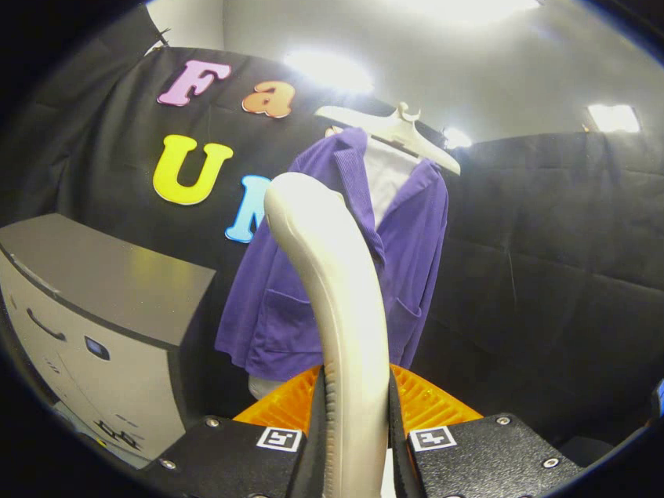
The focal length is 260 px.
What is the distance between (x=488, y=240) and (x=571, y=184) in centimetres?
38.2

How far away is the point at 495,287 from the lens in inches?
27.52

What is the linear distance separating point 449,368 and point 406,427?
0.882 metres

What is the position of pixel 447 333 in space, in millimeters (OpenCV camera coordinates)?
(411, 352, 814)

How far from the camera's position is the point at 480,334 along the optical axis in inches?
27.24

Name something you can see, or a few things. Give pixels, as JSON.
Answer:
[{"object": "grey cabinet", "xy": [107, 308]}]

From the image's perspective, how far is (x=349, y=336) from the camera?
10.9 centimetres

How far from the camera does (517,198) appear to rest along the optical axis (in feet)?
2.254

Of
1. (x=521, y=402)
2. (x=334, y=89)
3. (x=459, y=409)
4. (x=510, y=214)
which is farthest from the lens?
(x=334, y=89)

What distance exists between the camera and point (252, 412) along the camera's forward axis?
8.2 centimetres

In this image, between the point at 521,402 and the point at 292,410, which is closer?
the point at 292,410

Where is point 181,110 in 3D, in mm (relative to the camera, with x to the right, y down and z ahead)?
(-580, -593, 700)

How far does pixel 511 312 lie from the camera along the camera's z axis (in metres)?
0.616

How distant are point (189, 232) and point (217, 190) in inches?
7.30

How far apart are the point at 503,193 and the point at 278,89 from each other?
95.4cm

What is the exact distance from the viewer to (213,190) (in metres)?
0.779

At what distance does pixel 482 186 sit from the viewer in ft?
2.748
